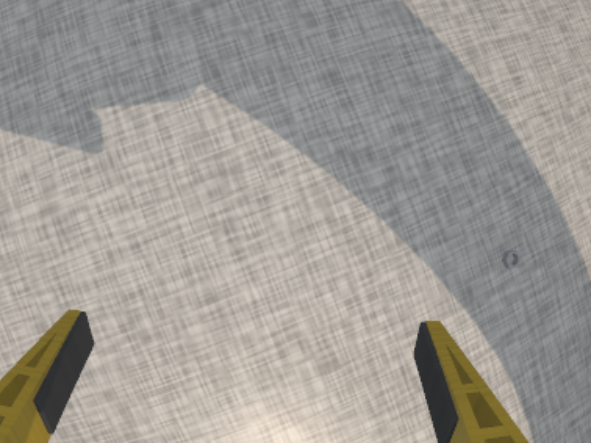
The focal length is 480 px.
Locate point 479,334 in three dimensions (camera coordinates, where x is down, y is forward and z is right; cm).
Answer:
(6.6, 25.8, 10.4)

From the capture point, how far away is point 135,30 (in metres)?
0.230

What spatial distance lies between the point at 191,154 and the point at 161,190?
2.3 cm

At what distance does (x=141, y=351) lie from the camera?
23.0 centimetres

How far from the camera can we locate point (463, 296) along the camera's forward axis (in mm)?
256

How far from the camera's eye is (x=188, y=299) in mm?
234

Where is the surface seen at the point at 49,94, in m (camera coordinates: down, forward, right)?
(-0.064, 0.223, -0.129)

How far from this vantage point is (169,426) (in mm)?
232

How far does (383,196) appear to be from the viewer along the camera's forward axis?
24.9 cm

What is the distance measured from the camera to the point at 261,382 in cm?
23.9

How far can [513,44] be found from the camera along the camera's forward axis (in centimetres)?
26.4
